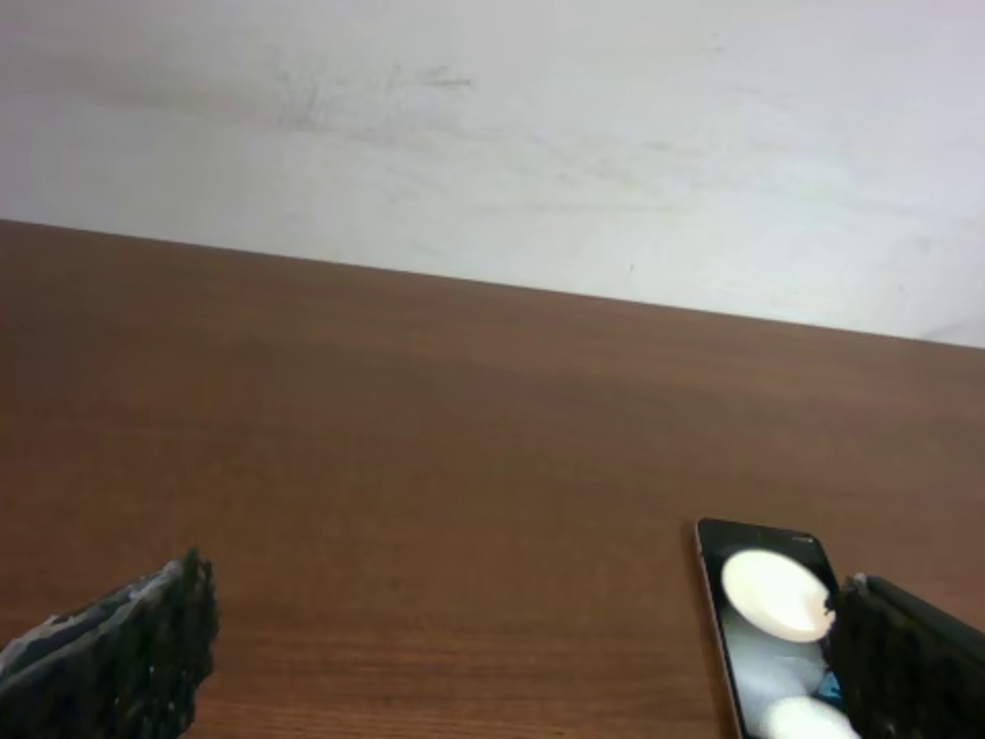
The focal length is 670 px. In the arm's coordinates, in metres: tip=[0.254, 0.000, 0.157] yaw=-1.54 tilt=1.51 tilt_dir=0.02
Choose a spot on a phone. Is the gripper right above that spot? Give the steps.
Phone: pixel (778, 676)
Going straight down, the gripper lands: below the picture
Gap right in the picture ~ 0.131 m
Gap up in the picture ~ 0.121 m
Picture right, in the arm's axes = (cos(yaw), sin(yaw)) = (cos(-1.54), sin(-1.54)) = (0.031, -1.000)
Picture up, in the arm's axes = (-sin(yaw), cos(yaw)) = (1.000, 0.031)
Move = gap right * picture right + gap up * picture up = 0.131 * (0.031, -1.000) + 0.121 * (1.000, 0.031) = (0.125, -0.127) m
New position = tip + move = (0.254, 0.000) + (0.125, -0.127) = (0.379, -0.127) m
Distance to move = sqrt(0.125**2 + (-0.127)**2) = 0.178 m
Lined up (within 0.02 m)? 0.178 >= 0.02, so no
